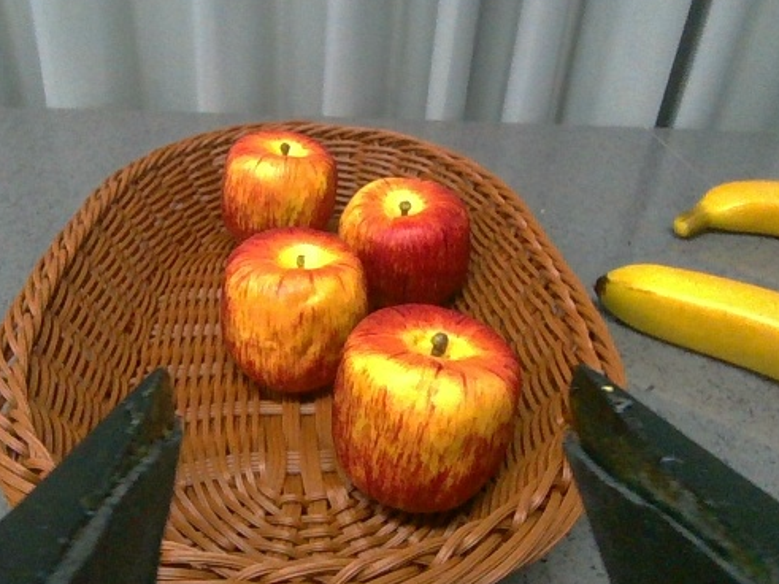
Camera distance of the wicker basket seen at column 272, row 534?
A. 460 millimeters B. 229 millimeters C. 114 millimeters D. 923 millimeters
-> B
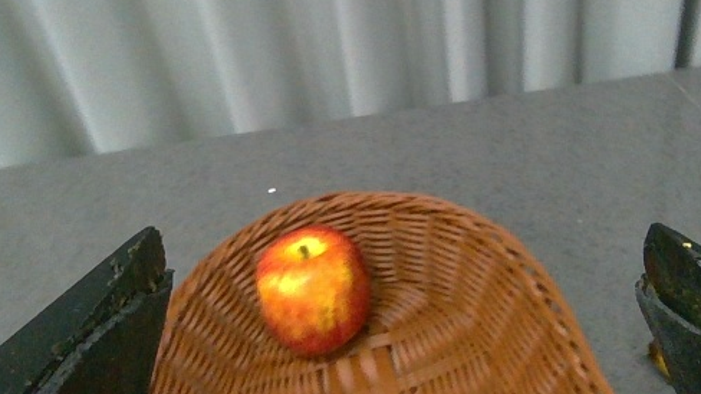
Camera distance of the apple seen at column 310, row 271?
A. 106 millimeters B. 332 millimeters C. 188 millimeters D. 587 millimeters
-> B
